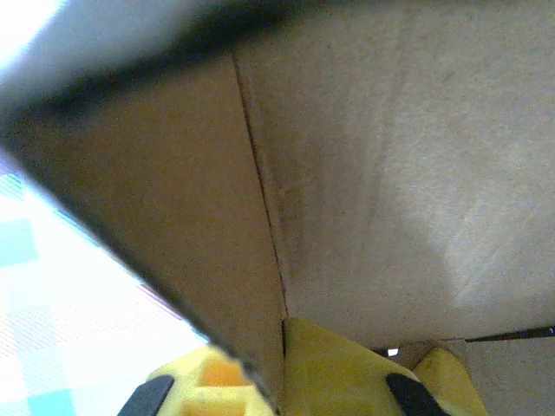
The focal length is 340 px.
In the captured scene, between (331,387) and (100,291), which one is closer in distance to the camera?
(331,387)

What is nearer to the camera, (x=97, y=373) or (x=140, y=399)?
(x=140, y=399)

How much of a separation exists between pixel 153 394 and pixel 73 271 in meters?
0.716

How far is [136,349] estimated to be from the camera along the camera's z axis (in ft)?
2.187

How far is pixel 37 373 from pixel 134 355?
200mm

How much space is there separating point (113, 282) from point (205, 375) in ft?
2.218

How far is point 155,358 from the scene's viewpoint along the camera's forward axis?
2.186 ft

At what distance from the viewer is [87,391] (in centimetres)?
67.2

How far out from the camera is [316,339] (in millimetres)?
78

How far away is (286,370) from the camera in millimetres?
66

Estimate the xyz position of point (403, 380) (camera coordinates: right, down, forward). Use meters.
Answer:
(0.024, 0.031, 0.062)

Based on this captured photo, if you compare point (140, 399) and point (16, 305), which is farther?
point (16, 305)

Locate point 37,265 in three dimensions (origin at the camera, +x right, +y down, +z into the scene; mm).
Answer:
(-464, 111, 664)

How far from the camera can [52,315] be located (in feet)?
2.190

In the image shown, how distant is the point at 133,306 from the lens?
664mm

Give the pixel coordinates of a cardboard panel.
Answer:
(390, 173)

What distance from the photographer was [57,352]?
2.198 feet
